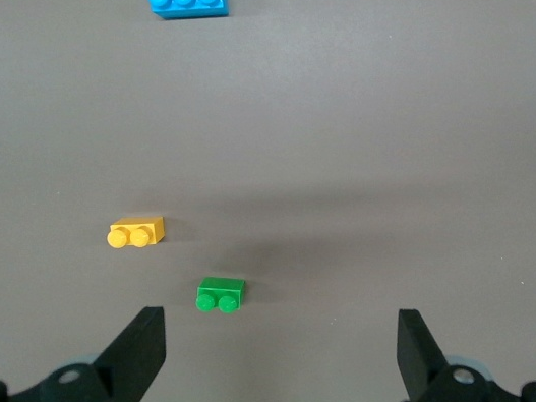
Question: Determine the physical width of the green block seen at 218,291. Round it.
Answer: 2 inches

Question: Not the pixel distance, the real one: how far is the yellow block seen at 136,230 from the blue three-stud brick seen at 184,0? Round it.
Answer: 12 inches

